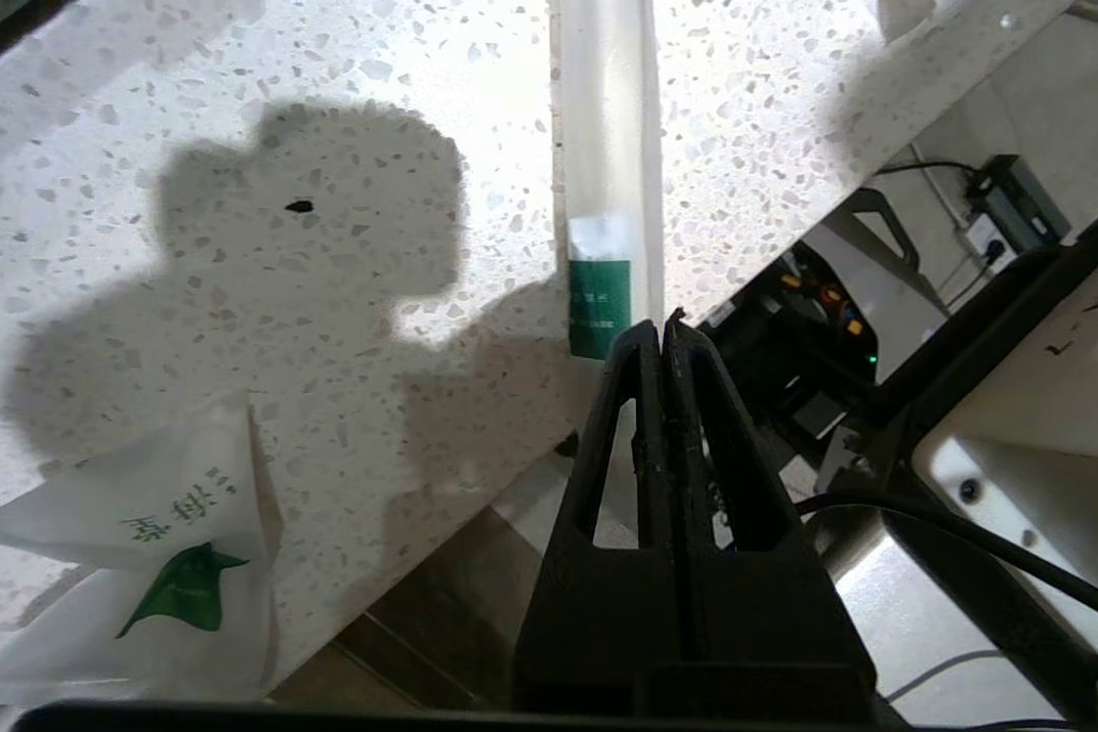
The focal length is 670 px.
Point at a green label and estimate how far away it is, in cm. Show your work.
Pixel: (597, 277)
Opposite edges: (600, 261), (600, 358)
Size in the image = 358 - 261 = 97 px
True size ≈ 2.7 cm
Distance = focal length * true size / size in the image = 670 * 2.7 / 97 = 18.6 cm
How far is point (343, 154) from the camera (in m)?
0.174
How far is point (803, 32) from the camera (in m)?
0.198
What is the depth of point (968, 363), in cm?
33.7
